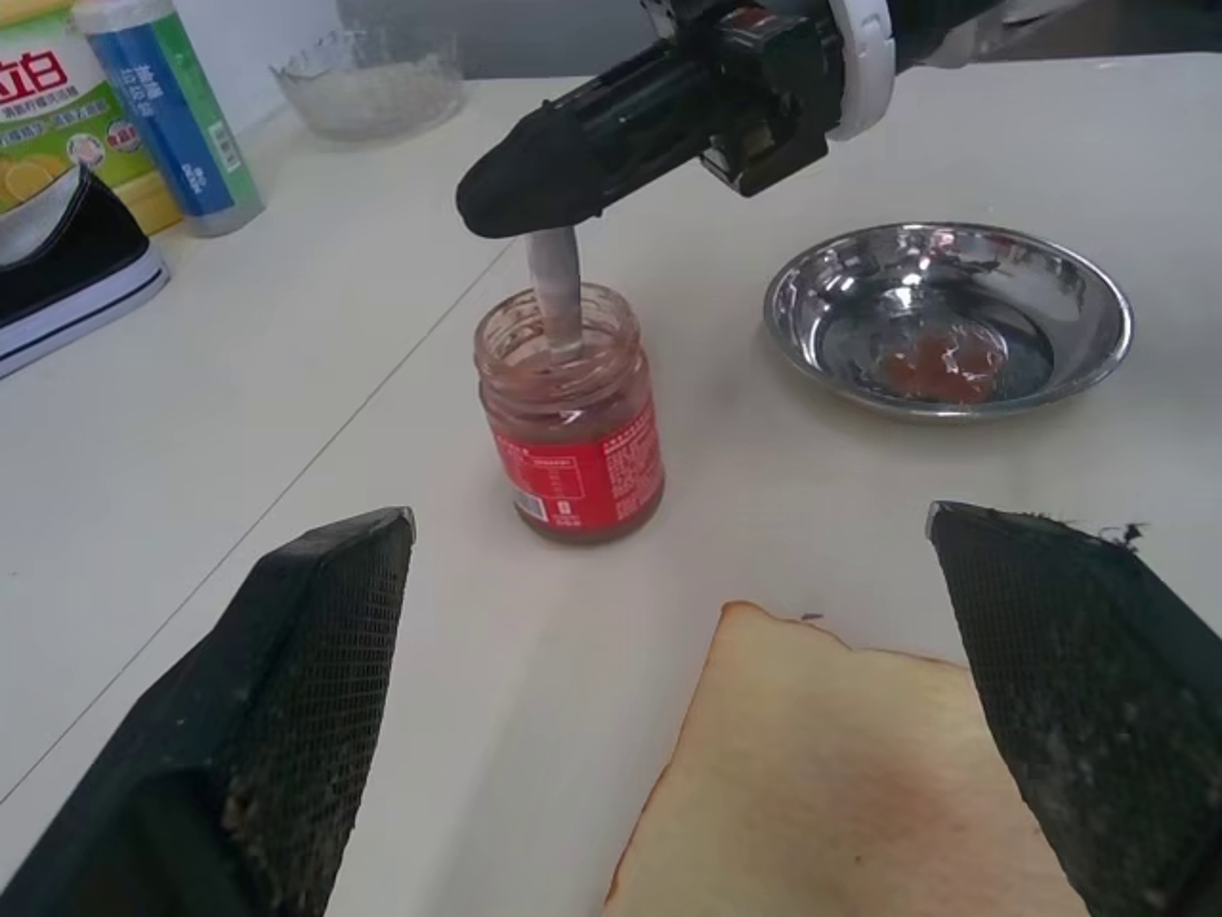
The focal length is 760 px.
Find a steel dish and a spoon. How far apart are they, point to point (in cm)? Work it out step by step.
Steel dish: at (787, 304), depth: about 33.0 cm
Spoon: at (558, 293), depth: about 22.6 cm
Offset across the image: about 9.5 cm
Depth offset = 33.0 - 22.6 = 10.4 cm
Total distance = sqrt(offset across the image^2 + depth offset^2) = sqrt(9.5^2 + 10.4^2) = 14.1 cm
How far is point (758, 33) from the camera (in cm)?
18.1
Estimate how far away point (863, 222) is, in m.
0.409
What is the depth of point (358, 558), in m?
0.081
